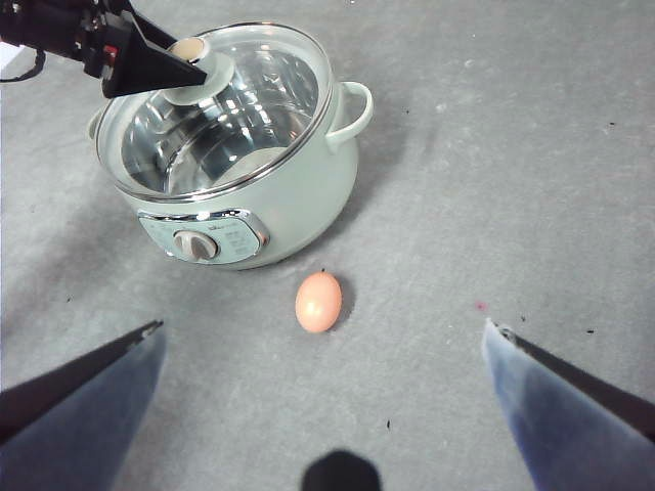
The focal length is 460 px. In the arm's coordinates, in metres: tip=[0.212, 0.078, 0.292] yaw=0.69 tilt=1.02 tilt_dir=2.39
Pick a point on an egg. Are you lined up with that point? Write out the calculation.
Egg: at (318, 301)
Spot straight below the gripper: (404, 488)
Error right in the image: about -0.062 m
Error up in the image: about 0.143 m
Image right, in the arm's axes = (cos(yaw), sin(yaw)) = (cos(0.69), sin(0.69)) = (0.771, 0.637)
Image up, in the arm's axes = (-sin(yaw), cos(yaw)) = (-0.637, 0.771)
Move = error right * image right + error up * image up = -0.062 * (0.771, 0.637) + 0.143 * (-0.637, 0.771) = (-0.139, 0.071) m
New position = tip + move = (0.212, 0.078) + (-0.139, 0.071) = (0.073, 0.149) m
Distance to move = sqrt((-0.139)^2 + 0.071^2) = 0.156 m
Lined up (within 0.02 m)? 0.156 >= 0.02, so no
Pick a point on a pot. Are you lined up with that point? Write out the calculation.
Pot: at (298, 205)
Spot straight below the gripper: (404, 488)
Error right in the image: about -0.071 m
Error up in the image: about 0.214 m
Image right, in the arm's axes = (cos(yaw), sin(yaw)) = (cos(0.69), sin(0.69)) = (0.771, 0.637)
Image up, in the arm's axes = (-sin(yaw), cos(yaw)) = (-0.637, 0.771)
Move = error right * image right + error up * image up = -0.071 * (0.771, 0.637) + 0.214 * (-0.637, 0.771) = (-0.191, 0.120) m
New position = tip + move = (0.212, 0.078) + (-0.191, 0.120) = (0.021, 0.198) m
Distance to move = sqrt((-0.191)^2 + 0.120^2) = 0.226 m
Lined up (within 0.02 m)? 0.226 >= 0.02, so no
